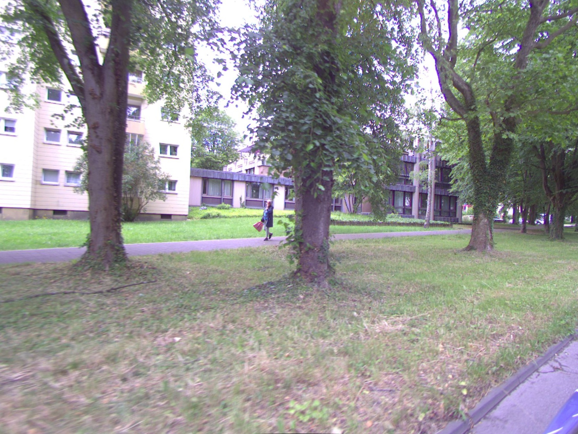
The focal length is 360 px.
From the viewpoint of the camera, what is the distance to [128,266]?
739cm

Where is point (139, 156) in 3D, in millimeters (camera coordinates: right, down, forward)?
(-9909, -3878, 24195)

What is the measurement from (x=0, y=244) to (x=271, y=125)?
10.8m

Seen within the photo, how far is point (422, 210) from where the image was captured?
4035cm

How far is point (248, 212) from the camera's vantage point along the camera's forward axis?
103 feet

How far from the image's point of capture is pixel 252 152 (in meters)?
6.20

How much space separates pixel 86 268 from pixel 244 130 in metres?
4.44

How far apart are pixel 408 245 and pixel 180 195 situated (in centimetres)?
1841

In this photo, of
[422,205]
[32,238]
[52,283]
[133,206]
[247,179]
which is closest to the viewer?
[52,283]

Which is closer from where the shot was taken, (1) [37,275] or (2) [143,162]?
(1) [37,275]

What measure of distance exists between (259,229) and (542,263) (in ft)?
34.1

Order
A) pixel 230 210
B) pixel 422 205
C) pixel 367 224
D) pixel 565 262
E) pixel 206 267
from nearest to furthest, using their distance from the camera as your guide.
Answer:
pixel 206 267 → pixel 565 262 → pixel 367 224 → pixel 230 210 → pixel 422 205

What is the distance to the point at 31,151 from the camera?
73.2ft

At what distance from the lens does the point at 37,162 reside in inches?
933

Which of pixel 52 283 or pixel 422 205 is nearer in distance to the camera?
pixel 52 283

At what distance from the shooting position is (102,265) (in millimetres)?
7032

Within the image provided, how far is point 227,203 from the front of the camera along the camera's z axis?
3487 centimetres

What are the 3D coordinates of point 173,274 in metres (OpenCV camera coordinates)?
(-2.41, 1.15, 7.56)

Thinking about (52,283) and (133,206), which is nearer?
(52,283)

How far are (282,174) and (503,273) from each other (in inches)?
228

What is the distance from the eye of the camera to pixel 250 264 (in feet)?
29.8

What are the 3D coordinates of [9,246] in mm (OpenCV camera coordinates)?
(-8314, 850, 10957)

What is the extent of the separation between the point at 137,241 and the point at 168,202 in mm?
14923
